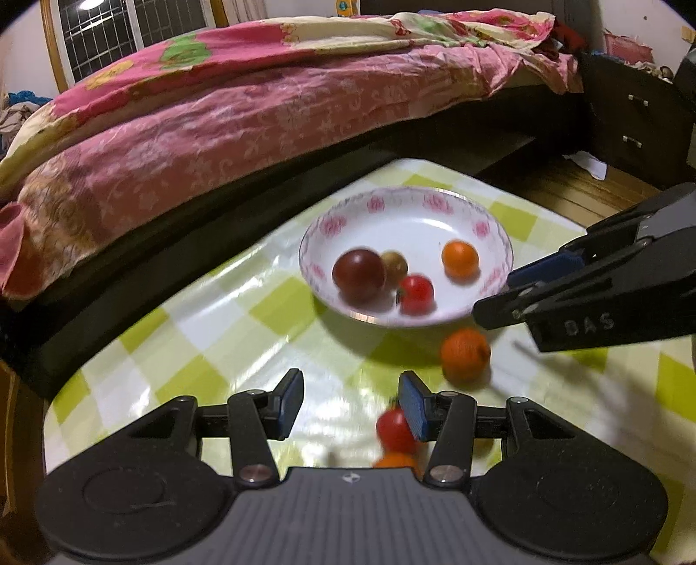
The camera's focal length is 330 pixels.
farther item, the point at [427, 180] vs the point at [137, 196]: The point at [427, 180].
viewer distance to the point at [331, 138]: 35.6cm.
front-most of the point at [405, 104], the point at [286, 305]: The point at [286, 305].
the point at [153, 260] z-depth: 27.1cm.
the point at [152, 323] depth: 26.6cm.
